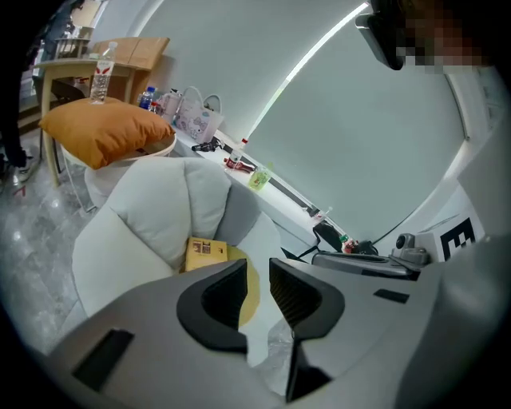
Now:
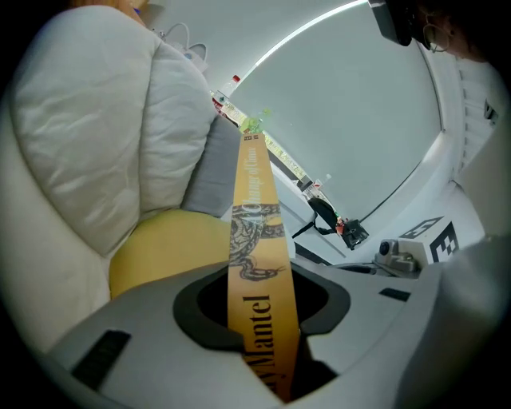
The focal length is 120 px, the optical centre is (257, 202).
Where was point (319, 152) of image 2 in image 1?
[324, 185]
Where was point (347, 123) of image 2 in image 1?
[350, 156]
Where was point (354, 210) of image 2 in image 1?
[366, 232]
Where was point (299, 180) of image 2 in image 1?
[308, 207]
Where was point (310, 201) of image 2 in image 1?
[314, 228]
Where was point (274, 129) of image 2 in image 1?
[280, 170]
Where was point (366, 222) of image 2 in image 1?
[380, 244]
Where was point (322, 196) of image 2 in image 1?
[329, 221]
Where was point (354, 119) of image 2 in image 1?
[357, 151]
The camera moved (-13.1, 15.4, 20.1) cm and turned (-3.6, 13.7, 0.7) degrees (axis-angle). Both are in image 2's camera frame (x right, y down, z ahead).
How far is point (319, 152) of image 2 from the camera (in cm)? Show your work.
In image 1: (324, 185)
Lens distortion: too large to triangulate
Estimated depth ≈ 73.5 cm
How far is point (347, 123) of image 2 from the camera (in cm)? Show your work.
In image 1: (350, 156)
Lens distortion: too large to triangulate
Estimated depth ≈ 61.3 cm
